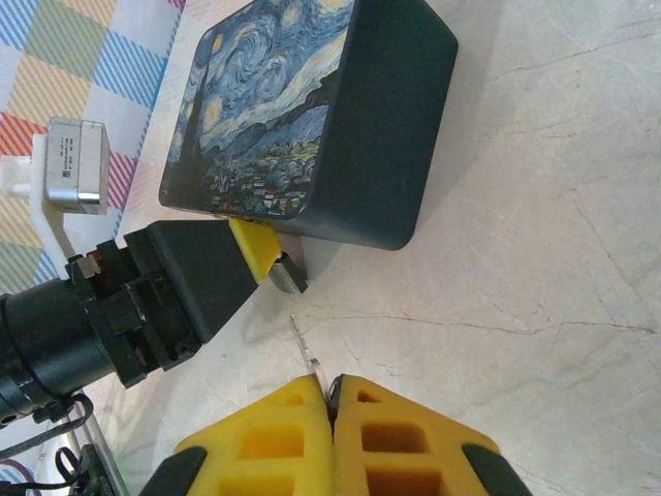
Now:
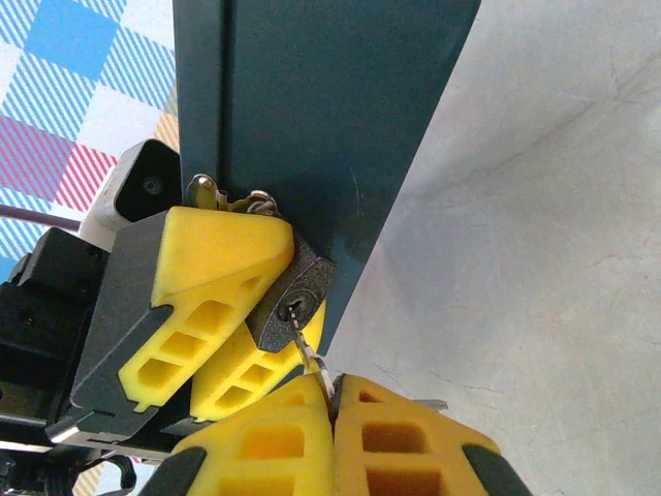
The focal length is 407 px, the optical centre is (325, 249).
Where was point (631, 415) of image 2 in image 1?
[386, 259]
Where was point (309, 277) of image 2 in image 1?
moved
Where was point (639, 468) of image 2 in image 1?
[387, 285]
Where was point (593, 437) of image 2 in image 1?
[370, 276]
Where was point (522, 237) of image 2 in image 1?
hidden
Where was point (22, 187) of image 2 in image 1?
out of view
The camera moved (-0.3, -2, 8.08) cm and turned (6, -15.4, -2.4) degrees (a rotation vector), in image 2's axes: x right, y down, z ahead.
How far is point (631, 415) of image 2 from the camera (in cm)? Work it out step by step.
In image 1: (386, 259)
Lens distortion: small
Corrected for the turn = (386, 259) rotated by (-6, 15.4, 2.4) degrees = (505, 310)
Shift in x = 505 - 631 = -126 px
Pixels from centre = 505 - 325 = 180 px
Depth = (focal length · move right - pixels from centre · move ahead) / shift = (407 · (-0.3) - 180 · 8.08) / (-126) = (-122.1 - 1454.4) / (-126) = -1576.5 / (-126) = 12.5 cm
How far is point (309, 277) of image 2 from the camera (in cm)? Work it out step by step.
In image 1: it moved, so can't triangulate
Depth by eye ≈ 11.2 cm
